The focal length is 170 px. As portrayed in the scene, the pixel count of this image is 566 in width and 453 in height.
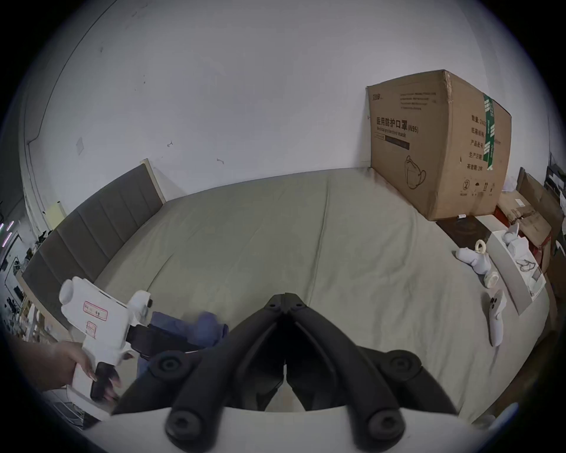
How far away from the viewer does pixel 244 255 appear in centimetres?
45.8

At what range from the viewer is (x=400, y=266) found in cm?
32.6

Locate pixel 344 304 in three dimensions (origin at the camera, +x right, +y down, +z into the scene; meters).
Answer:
(0.120, 0.151, 0.291)

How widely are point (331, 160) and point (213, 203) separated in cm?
71.3

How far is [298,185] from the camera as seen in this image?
2.595 ft

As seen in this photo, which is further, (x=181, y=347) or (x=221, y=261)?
(x=221, y=261)

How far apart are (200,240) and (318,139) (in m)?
0.800

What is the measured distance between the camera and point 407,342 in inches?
7.65

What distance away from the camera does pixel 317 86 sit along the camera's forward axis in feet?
2.219

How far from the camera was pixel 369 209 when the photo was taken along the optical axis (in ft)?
1.754

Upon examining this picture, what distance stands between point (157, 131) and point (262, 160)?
31.28 inches

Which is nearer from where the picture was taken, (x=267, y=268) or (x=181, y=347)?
(x=181, y=347)

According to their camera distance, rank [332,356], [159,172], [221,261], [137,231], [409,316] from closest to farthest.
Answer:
1. [332,356]
2. [409,316]
3. [221,261]
4. [137,231]
5. [159,172]

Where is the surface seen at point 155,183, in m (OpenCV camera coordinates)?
(-0.970, -0.328, 1.004)

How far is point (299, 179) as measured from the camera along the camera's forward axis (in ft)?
2.811

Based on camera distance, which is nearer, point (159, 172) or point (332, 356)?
point (332, 356)

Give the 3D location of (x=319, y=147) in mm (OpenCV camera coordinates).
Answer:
(211, -461, 884)

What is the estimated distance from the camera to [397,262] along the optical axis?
33.8 cm

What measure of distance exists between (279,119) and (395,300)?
3.105ft

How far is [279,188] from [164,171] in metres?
0.904

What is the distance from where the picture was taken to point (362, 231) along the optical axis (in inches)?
17.85

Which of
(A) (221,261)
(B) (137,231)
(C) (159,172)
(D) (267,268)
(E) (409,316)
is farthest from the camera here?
(C) (159,172)

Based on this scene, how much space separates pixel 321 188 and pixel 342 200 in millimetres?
150
